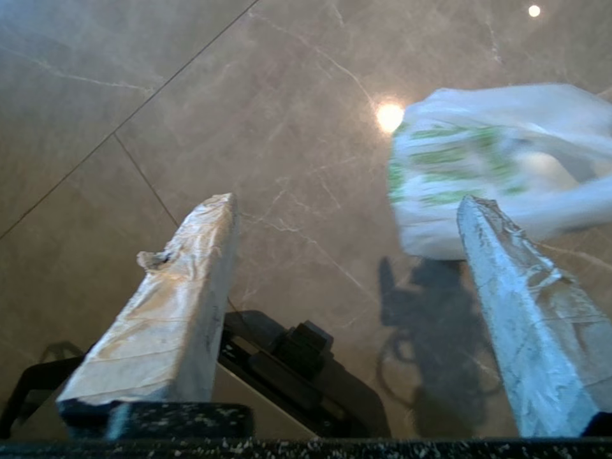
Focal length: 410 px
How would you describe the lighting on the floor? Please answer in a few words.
Dim, with bright reflected spots of light.
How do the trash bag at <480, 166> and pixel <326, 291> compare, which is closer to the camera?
The trash bag at <480, 166>.
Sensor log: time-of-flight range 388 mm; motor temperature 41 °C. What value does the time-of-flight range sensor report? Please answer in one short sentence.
The time-of-flight range sensor reports 388 mm.
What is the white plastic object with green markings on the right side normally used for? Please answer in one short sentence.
It is normally used for carrying or holding items.
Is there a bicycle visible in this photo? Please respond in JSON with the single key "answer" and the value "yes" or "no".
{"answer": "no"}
